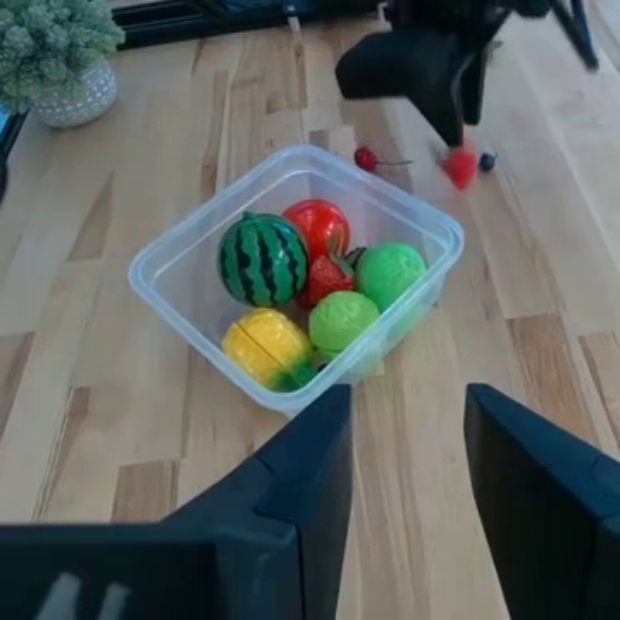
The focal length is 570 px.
The scene depth at the striped watermelon seen at (x=262, y=259) is 0.37 m.
To bring the tool in line with the striped watermelon seen at (x=262, y=259), nudge it left.
